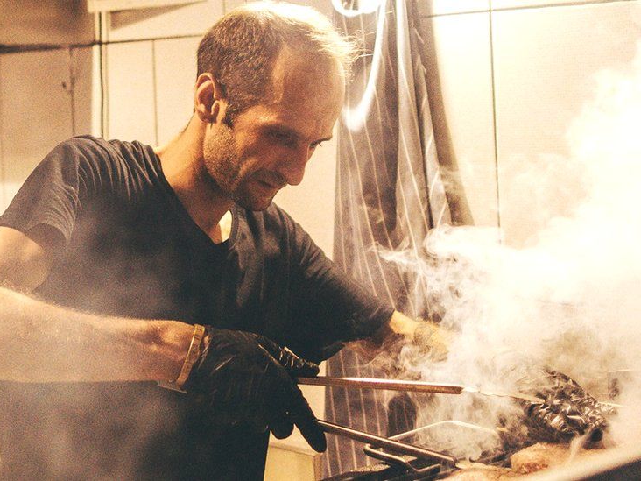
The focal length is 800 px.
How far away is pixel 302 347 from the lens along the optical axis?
6.59 ft

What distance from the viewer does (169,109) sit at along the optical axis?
9.19ft

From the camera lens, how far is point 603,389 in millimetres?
1753

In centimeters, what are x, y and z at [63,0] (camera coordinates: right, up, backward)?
(-95, 89, -294)

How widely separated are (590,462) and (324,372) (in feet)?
6.47

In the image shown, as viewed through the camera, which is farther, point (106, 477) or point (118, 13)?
point (118, 13)

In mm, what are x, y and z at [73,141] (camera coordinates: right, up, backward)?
(-508, 203, -1633)

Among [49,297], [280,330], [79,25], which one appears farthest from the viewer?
[79,25]

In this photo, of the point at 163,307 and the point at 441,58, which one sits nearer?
the point at 163,307

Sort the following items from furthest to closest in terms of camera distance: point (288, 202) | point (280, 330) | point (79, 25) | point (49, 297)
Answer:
point (79, 25), point (288, 202), point (280, 330), point (49, 297)

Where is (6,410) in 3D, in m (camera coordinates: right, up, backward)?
(-0.66, -0.36, -1.66)

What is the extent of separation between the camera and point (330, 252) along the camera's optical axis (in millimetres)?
2428

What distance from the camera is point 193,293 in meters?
1.75

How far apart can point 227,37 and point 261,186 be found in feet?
1.10

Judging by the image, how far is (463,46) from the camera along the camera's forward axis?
2.14 meters

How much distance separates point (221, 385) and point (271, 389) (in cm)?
10

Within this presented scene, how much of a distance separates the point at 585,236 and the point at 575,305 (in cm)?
21

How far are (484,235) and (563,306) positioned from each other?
1.15 feet

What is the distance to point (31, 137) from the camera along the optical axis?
3.23m

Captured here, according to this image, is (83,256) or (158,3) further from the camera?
(158,3)

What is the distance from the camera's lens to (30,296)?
55.1 inches

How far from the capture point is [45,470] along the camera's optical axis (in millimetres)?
1641

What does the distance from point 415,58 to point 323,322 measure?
72 centimetres
